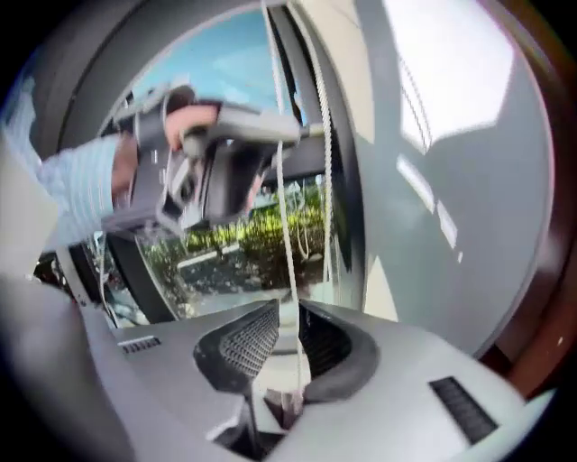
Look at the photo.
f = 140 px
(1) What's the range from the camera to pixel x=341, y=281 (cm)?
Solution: about 43.9 cm
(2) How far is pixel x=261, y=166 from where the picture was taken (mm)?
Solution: about 123 mm
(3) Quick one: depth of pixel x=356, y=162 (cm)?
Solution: about 21.4 cm
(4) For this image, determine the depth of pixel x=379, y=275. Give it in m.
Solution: about 0.216 m
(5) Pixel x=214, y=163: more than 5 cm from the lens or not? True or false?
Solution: true
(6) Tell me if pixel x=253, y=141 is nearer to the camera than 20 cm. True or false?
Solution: true
